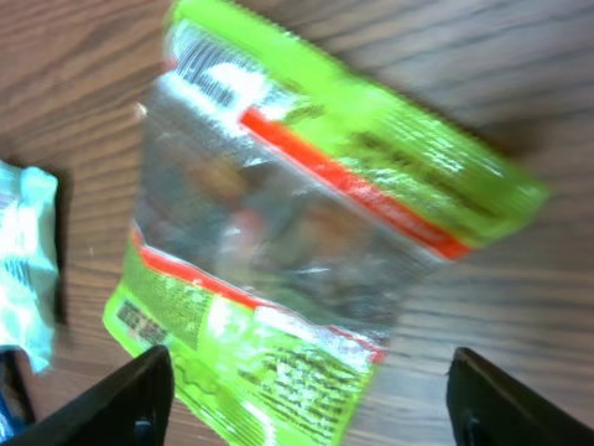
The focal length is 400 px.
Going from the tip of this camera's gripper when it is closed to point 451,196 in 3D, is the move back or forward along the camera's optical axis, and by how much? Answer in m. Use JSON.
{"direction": "forward", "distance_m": 0.048}

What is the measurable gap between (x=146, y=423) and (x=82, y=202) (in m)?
0.181

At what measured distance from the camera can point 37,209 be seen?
0.714ft

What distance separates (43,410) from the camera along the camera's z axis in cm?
31.4

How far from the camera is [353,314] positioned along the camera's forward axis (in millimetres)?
173

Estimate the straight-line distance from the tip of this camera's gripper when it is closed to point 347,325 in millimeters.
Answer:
81

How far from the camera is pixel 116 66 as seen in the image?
0.636ft

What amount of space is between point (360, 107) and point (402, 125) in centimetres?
1.7

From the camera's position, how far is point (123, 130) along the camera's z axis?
0.668 ft

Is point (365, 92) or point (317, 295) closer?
point (365, 92)

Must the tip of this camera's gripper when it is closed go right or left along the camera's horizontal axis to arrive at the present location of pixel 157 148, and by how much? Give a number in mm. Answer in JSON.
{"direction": "left", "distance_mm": 70}

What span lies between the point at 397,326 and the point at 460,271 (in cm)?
3.8

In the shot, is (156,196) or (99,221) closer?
(156,196)

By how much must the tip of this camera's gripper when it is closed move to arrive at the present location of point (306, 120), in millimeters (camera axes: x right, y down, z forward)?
(1, -73, 56)

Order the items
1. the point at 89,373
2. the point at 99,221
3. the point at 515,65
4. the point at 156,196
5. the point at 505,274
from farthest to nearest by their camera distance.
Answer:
the point at 89,373 → the point at 99,221 → the point at 156,196 → the point at 505,274 → the point at 515,65

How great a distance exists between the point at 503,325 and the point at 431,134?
0.083 m

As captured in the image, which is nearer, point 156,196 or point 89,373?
point 156,196

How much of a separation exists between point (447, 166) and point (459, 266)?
0.043m

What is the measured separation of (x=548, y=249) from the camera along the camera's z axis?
5.68 inches

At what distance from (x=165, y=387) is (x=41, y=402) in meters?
0.294

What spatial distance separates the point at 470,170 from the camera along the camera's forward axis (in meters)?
0.140

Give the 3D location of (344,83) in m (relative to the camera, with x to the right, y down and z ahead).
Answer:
(0.018, -0.051, 0.147)

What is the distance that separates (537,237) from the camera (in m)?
0.145

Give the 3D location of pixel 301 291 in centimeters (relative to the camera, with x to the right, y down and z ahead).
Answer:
(0.2, 3.0, 17.3)

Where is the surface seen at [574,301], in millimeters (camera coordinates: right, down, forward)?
(104, 29, 146)

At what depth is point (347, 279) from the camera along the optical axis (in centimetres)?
17.0

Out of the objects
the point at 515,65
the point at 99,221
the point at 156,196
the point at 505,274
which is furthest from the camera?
the point at 99,221
